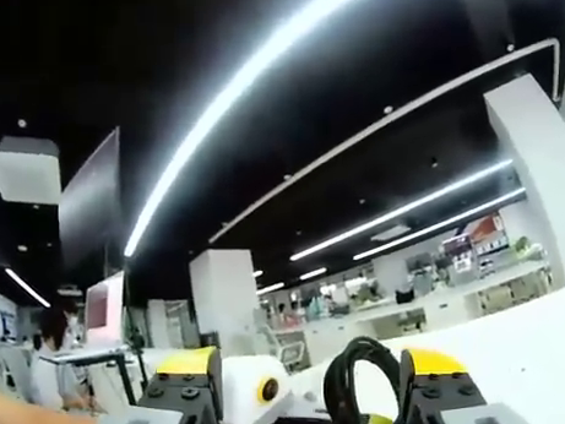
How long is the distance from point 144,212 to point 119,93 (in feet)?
6.08

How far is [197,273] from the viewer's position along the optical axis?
16.176ft

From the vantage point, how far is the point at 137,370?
4.679 feet

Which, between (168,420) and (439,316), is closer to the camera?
(168,420)

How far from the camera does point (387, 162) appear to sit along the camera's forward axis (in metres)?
3.54

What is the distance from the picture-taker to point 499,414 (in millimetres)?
38

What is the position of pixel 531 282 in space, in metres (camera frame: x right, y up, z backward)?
(3.016, -0.770, -1.974)

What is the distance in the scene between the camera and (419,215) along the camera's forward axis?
4.56 meters

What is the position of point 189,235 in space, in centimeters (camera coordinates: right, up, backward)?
(-172.5, -40.6, -456.7)

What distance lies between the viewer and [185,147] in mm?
2364

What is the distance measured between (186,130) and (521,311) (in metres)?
2.89

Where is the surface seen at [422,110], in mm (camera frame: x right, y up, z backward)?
(1639, 1282, -2654)

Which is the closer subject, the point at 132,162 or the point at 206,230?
the point at 132,162

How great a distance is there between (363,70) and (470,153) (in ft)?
8.12

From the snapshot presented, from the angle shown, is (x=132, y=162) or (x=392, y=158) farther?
(x=392, y=158)

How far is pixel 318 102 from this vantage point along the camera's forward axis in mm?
2539

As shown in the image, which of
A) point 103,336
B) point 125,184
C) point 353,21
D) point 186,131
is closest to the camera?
point 103,336

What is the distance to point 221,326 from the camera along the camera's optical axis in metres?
4.04

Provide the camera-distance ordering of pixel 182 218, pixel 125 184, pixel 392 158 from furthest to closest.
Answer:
pixel 182 218
pixel 392 158
pixel 125 184

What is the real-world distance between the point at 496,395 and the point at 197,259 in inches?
208.67

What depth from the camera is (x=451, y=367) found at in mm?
72

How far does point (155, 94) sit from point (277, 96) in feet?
3.92

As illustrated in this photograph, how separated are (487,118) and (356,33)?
2294 millimetres
